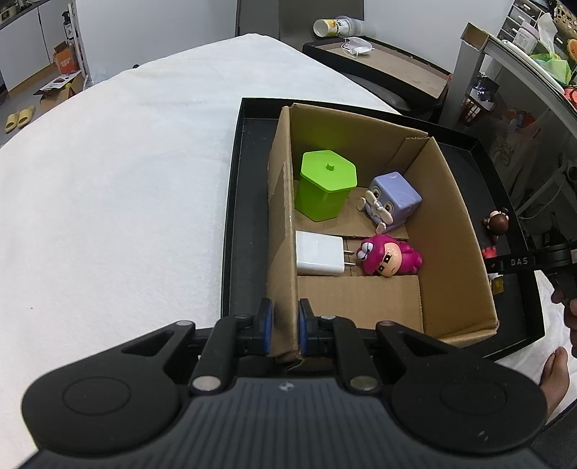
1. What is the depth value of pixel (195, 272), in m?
0.242 m
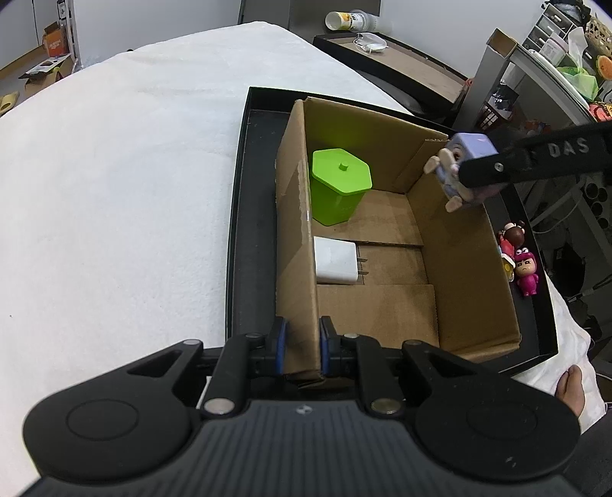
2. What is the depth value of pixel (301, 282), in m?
0.150 m
